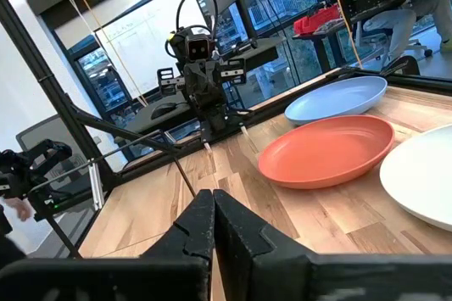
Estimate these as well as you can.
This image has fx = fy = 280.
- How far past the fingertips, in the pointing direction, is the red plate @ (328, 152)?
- 32.7 centimetres
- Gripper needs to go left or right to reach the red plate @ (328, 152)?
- right
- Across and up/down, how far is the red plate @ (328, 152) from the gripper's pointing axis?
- 21.8 centimetres to the right, 10.0 centimetres down
